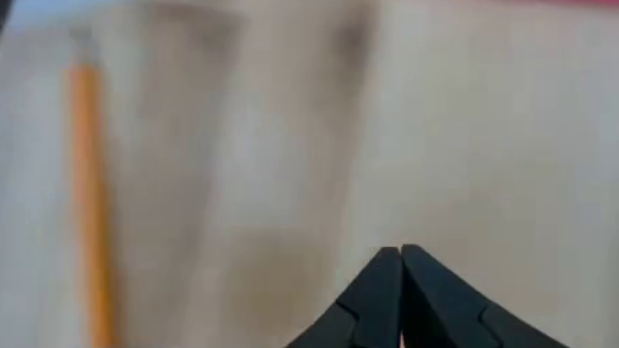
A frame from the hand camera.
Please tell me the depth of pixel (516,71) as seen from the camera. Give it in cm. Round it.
Pixel (516,71) sits about 14 centimeters away.
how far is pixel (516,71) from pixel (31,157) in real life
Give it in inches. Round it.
I'd say 6 inches.
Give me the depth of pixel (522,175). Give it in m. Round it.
0.13 meters.
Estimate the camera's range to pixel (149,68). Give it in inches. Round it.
Estimated at 6 inches.
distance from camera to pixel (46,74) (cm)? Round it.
The camera is 16 centimeters from pixel (46,74).
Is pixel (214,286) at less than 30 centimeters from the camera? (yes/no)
Yes
